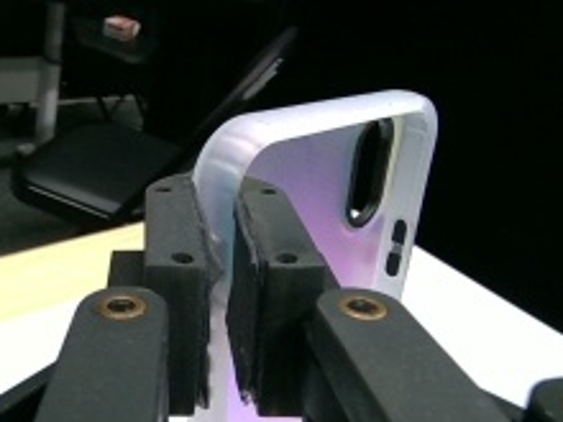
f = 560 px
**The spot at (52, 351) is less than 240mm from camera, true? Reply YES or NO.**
NO

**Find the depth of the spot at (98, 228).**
969mm

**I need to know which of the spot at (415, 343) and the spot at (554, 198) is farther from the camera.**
The spot at (554, 198)

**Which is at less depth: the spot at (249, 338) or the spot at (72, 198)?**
The spot at (249, 338)

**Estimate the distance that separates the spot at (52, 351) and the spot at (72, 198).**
640mm

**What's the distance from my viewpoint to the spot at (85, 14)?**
2030mm

